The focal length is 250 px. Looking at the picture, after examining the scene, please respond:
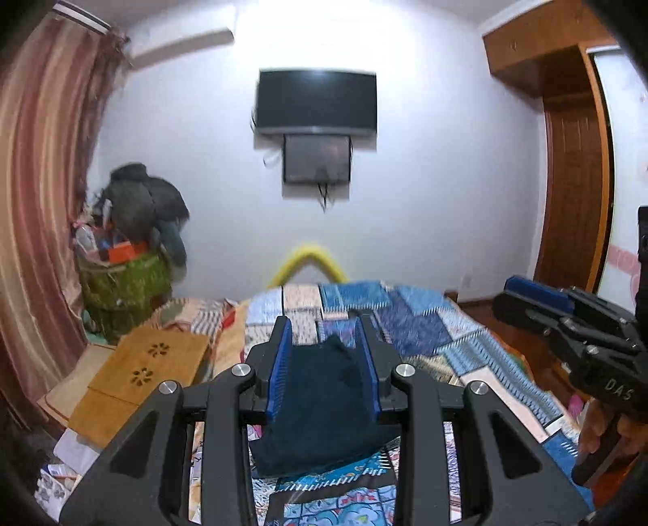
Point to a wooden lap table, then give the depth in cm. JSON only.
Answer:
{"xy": [150, 364], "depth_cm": 56.6}

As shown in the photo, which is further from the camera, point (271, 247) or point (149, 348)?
point (271, 247)

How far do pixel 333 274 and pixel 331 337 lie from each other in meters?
1.083

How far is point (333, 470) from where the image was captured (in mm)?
306

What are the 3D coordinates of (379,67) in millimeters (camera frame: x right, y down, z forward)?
(363, -1298, 1270)

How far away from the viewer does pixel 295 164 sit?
1375mm

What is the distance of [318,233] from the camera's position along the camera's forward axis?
159.5 cm

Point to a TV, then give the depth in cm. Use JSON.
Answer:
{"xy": [316, 101], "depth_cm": 127.1}

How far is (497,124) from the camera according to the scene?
1436 millimetres

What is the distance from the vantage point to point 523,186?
1.620m

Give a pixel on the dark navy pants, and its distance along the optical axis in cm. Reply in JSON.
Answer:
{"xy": [324, 413], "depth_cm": 37.8}

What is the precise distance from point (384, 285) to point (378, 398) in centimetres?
93.6

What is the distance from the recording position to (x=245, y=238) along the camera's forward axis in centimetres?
156.1

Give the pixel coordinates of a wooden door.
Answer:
(575,182)

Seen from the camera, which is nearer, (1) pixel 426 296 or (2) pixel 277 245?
(1) pixel 426 296

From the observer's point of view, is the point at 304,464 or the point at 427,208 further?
the point at 427,208

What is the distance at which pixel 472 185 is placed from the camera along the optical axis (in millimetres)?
1583

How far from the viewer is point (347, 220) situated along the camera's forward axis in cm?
158.6

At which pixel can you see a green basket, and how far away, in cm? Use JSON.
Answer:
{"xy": [126, 283], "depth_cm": 108.9}

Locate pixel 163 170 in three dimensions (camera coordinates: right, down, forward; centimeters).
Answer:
(-110.5, -61.4, 135.8)

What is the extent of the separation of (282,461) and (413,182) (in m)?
1.644

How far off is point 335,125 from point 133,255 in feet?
4.597

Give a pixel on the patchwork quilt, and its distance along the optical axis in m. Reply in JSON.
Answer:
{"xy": [425, 328], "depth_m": 0.737}
